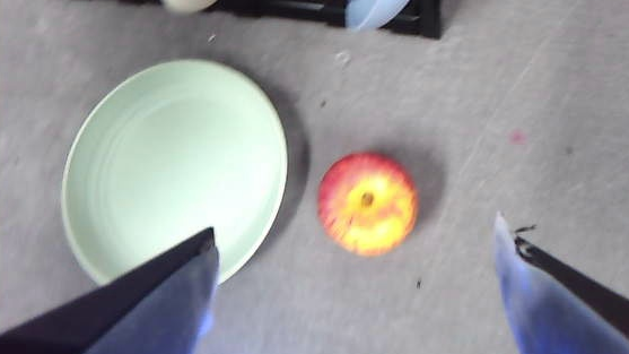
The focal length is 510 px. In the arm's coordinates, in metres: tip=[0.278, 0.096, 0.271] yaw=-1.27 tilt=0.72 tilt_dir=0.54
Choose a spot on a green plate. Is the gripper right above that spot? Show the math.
Green plate: pixel (178, 155)
Where the gripper would land: (427, 288)
Error right in the picture: about -0.213 m
Error up in the picture: about 0.112 m
Picture right, in the arm's axes = (cos(yaw), sin(yaw)) = (cos(-1.27), sin(-1.27)) = (0.296, -0.955)
Picture up, in the arm's axes = (-sin(yaw), cos(yaw)) = (0.955, 0.296)
Move = error right * picture right + error up * picture up = -0.213 * (0.296, -0.955) + 0.112 * (0.955, 0.296) = (0.044, 0.237) m
Target = tip + move = (0.278, 0.096) + (0.044, 0.237) = (0.322, 0.333) m
Distance to move = sqrt(0.044^2 + 0.237^2) = 0.241 m
Lined up (within 0.02 m)? 0.241 >= 0.02, so no
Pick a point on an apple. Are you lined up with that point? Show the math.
Apple: pixel (367, 192)
Where the gripper would land: (427, 288)
Error right in the picture: about -0.034 m
Error up in the picture: about 0.059 m
Picture right, in the arm's axes = (cos(yaw), sin(yaw)) = (cos(-1.27), sin(-1.27)) = (0.296, -0.955)
Picture up, in the arm's axes = (-sin(yaw), cos(yaw)) = (0.955, 0.296)
Move = error right * picture right + error up * picture up = -0.034 * (0.296, -0.955) + 0.059 * (0.955, 0.296) = (0.046, 0.050) m
Target = tip + move = (0.278, 0.096) + (0.046, 0.050) = (0.324, 0.146) m
Distance to move = sqrt(0.046^2 + 0.050^2) = 0.068 m
Lined up (within 0.02 m)? 0.068 >= 0.02, so no
